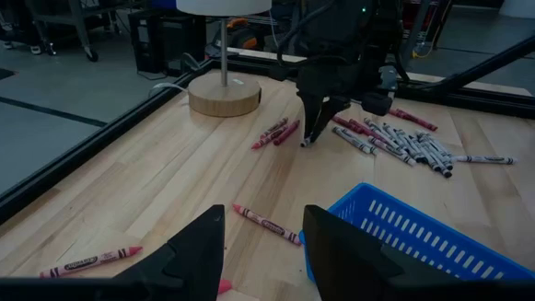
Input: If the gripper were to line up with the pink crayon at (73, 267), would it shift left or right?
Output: left
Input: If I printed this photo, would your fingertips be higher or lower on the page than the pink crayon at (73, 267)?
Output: higher
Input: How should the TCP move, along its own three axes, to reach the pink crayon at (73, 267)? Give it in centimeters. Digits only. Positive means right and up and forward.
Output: -17.1, -12.9, 13.5
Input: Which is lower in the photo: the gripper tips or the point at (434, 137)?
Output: the gripper tips
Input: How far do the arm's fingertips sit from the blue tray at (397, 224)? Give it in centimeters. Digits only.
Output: 23.7
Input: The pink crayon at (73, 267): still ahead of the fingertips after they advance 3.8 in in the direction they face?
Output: yes
